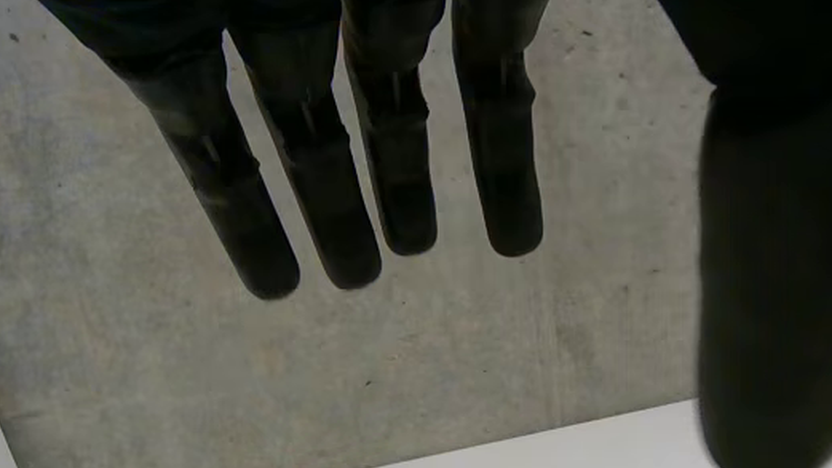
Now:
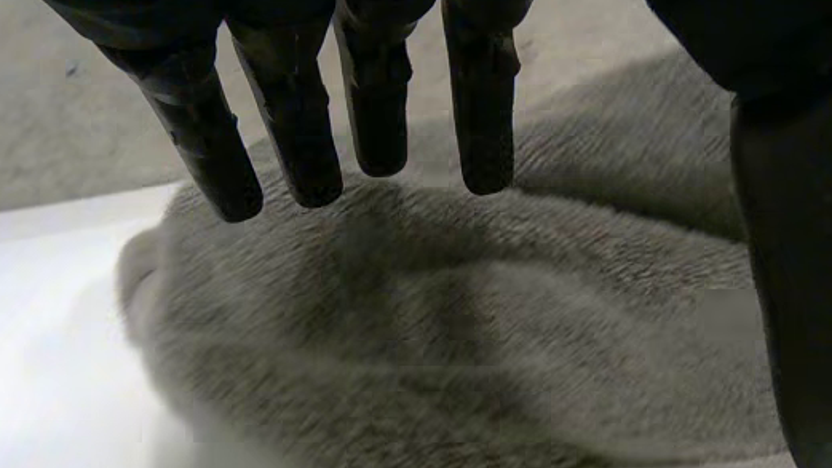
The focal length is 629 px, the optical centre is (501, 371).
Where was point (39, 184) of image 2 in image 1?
[333, 461]
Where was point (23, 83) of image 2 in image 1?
[336, 394]
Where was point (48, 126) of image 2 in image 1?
[347, 421]
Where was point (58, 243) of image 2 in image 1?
out of view
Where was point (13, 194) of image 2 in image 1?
out of view
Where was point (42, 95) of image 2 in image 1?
[347, 400]
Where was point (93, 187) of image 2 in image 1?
[369, 462]
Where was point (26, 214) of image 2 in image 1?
out of view
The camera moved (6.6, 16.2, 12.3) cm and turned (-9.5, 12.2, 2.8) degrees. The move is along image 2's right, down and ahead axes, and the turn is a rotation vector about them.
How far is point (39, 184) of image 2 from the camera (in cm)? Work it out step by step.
In image 1: (333, 461)
Lens distortion: small
Corrected for the turn = (333, 461) rotated by (9.5, -12.2, -2.8) degrees = (184, 371)
Shift in y = 371 - 184 = 187 px
Pixels from centre = 371 - 371 = 0 px
Depth = (focal length * move down - pixels from centre * move ahead) / shift = (629 * 16.2 - 0 * 12.3) / 187 = (10189.8 - 0) / 187 = 10189.8 / 187 = 54.5 cm
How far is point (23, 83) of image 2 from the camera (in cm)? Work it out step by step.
In image 1: (336, 394)
Lens distortion: small
Corrected for the turn = (336, 394) rotated by (9.5, -12.2, -2.8) degrees = (179, 299)
Shift in y = 299 - 83 = 216 px
Pixels from centre = 299 - 371 = -72 px
Depth = (focal length * move down - pixels from centre * move ahead) / shift = (629 * 16.2 - (-72) * 12.3) / 216 = (10189.8 - (-885.6)) / 216 = 11075.4 / 216 = 51.3 cm
